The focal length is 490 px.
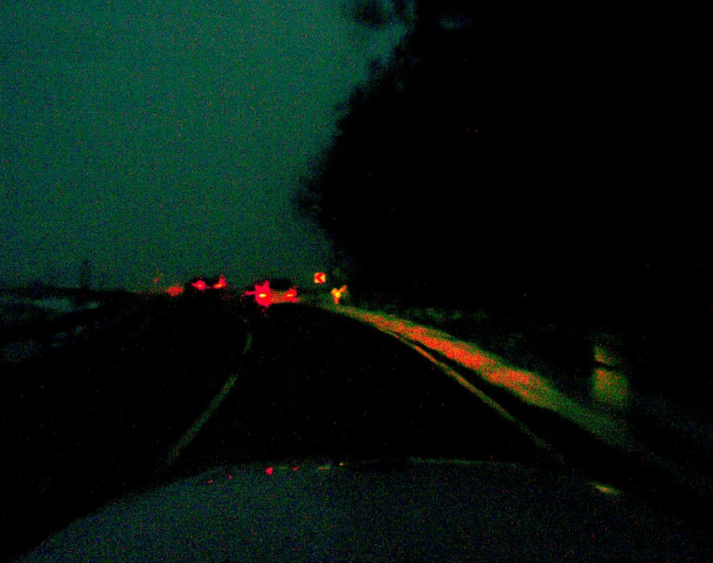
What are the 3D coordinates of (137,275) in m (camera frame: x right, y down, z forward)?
(-20.70, -0.60, 46.48)

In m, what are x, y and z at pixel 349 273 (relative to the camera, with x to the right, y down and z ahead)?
(-0.34, -0.40, 25.43)

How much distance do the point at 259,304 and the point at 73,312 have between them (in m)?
8.23

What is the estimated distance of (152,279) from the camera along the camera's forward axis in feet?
154

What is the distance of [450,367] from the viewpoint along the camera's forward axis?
296 inches

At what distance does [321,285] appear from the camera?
2542 centimetres

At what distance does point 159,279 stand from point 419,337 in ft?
138

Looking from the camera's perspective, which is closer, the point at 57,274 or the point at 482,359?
the point at 482,359

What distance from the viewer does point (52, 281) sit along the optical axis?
55190 mm

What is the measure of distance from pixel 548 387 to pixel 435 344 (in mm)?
3682

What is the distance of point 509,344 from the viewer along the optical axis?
37.8 feet

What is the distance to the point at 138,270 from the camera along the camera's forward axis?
46147 millimetres

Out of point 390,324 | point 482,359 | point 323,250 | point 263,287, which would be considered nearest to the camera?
point 482,359

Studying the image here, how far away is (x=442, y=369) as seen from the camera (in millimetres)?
7682

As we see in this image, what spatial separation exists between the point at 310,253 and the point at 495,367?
18574 millimetres

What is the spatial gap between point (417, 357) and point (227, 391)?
3391 millimetres

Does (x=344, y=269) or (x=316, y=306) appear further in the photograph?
(x=344, y=269)

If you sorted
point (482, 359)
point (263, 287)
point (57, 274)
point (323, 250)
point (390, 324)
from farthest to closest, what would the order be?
point (57, 274) > point (323, 250) > point (263, 287) > point (390, 324) > point (482, 359)

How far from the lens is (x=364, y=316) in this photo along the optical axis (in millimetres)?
15998

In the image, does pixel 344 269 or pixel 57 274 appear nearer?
pixel 344 269

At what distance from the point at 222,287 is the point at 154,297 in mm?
18529

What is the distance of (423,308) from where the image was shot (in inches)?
772

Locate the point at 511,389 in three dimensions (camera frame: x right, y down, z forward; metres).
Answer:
(1.91, 1.32, 5.99)
